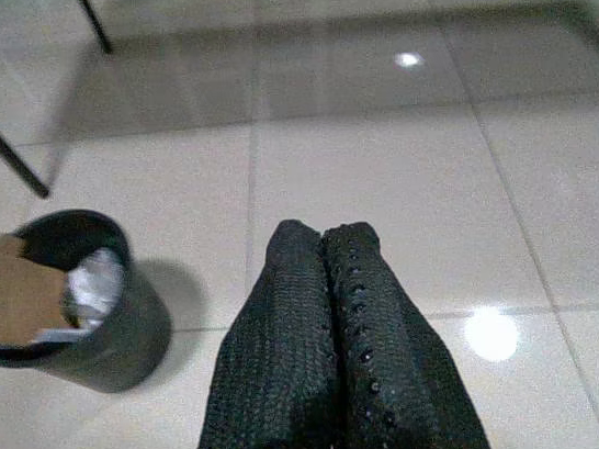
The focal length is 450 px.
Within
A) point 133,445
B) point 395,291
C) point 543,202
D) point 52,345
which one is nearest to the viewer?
point 395,291

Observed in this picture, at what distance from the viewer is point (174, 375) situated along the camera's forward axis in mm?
787

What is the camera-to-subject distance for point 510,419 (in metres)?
0.703

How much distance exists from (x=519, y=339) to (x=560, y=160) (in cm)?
41.5

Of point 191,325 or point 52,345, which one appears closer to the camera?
point 52,345

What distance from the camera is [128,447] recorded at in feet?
2.407

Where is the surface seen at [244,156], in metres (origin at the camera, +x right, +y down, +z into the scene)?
(-0.133, -0.162, 1.046)

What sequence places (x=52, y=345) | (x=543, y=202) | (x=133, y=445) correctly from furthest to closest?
1. (x=543, y=202)
2. (x=133, y=445)
3. (x=52, y=345)

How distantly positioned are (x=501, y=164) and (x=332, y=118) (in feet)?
1.297

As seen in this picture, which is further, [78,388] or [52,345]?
[78,388]

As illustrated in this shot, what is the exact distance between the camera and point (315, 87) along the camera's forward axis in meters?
1.152

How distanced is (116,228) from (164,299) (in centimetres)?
24.7

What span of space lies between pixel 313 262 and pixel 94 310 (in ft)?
2.542

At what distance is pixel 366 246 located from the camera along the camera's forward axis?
0.082m

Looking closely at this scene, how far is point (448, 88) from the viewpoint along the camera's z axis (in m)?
1.095

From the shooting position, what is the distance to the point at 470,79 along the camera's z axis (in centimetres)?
110.3

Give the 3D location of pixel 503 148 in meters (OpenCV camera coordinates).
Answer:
(0.444, -0.166, 0.979)

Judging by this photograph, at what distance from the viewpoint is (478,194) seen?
0.924 meters

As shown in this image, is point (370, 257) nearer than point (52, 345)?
Yes

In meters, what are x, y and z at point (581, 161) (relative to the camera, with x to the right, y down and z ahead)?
(0.590, -0.131, 0.939)

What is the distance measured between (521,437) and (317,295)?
769 millimetres

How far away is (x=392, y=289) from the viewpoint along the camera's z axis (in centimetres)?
7.3

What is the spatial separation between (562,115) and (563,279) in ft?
1.354
